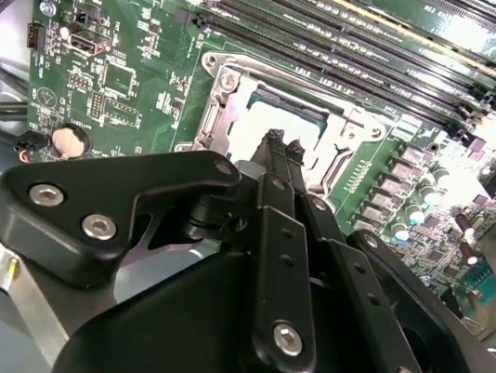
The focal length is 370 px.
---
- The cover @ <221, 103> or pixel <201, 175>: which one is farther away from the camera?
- The cover @ <221, 103>, by depth.
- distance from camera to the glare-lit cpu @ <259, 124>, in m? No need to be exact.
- Roughly 0.19 m from the viewpoint.
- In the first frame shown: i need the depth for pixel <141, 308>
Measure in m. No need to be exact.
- 0.06 m or so.
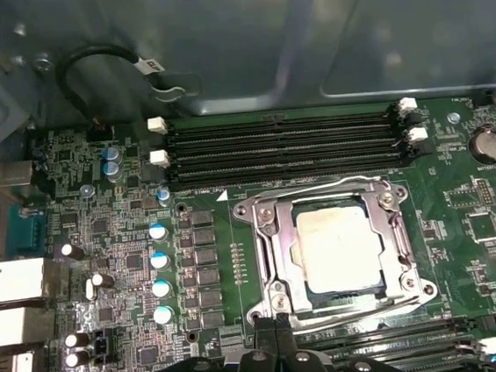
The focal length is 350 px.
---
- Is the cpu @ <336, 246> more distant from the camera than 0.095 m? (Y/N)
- Y
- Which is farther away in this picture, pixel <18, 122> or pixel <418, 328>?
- That would be pixel <418, 328>.
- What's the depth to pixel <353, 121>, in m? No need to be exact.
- Approximately 0.21 m.
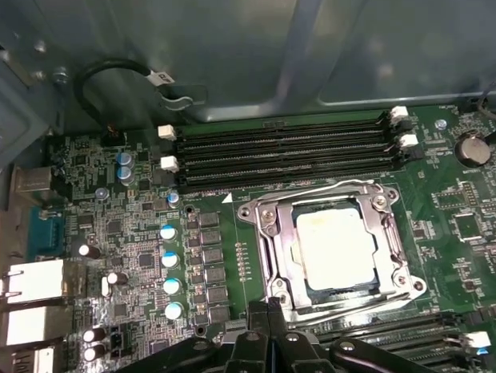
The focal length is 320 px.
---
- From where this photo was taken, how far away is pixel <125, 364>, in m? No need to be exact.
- Around 0.16 m.
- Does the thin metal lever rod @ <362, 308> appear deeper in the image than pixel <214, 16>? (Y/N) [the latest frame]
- Y
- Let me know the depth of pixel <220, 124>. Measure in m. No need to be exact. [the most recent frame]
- About 0.21 m.
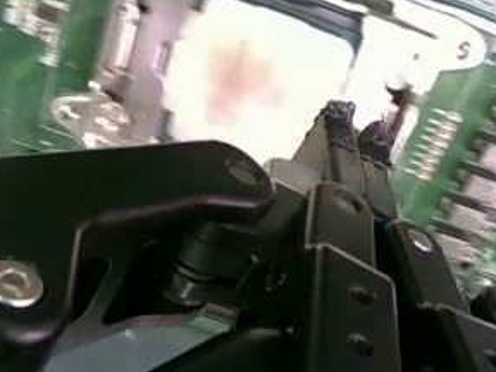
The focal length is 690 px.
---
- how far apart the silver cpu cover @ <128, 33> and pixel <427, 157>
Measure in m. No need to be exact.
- About 0.09 m, straight-line.
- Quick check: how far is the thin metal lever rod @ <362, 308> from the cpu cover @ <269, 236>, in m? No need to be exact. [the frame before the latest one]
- approx 0.06 m
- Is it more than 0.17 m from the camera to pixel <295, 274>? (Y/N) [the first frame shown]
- N
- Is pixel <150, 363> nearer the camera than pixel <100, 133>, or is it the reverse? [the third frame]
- Pixel <150, 363>, by the look of it.
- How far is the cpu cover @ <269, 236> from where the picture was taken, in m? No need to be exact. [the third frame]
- It's roughly 0.18 m from the lens.
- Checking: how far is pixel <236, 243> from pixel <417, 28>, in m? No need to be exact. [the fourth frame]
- ~0.09 m
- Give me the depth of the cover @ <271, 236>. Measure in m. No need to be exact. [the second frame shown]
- The depth is 0.18 m.
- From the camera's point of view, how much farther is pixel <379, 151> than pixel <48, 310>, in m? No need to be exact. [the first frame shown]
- Depth difference is 0.13 m.
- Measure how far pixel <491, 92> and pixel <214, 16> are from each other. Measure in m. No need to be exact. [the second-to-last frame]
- The distance is about 0.21 m.
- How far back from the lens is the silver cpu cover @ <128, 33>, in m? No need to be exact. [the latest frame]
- Roughly 0.18 m.
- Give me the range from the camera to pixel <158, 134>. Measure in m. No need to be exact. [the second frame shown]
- The camera is 0.19 m from pixel <158, 134>.
